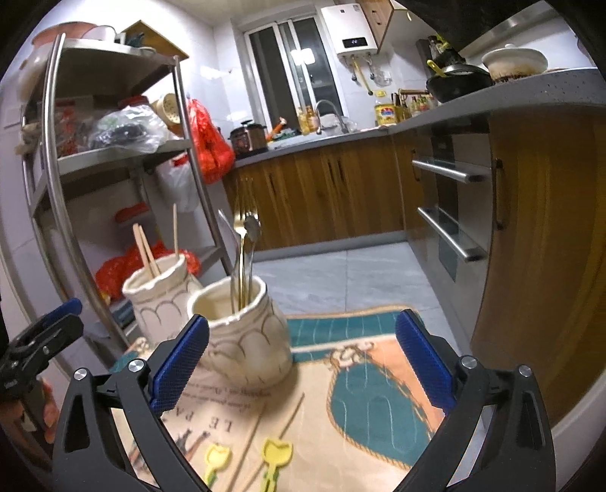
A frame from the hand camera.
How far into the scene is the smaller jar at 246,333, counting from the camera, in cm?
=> 17.9 cm
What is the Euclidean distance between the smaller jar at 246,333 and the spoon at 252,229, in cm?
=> 10.3 cm
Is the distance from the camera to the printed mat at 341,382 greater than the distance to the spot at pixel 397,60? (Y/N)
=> N
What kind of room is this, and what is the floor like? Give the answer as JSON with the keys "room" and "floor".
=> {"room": "kitchen", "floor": "grey tiles"}
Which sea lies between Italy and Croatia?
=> The Adriatic Sea
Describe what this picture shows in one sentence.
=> A gripper with blue pads reaches toward two white pots holding utensils on a printed mat, with wooden cabinets, a counter and a metal shelf behind them.
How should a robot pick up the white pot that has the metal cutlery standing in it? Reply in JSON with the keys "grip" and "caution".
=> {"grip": "Hold it gently but firmly around its sides and keep it upright", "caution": "It looks breakable, and tilting it could spill the cutlery"}
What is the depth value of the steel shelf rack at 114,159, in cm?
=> 40.3 cm
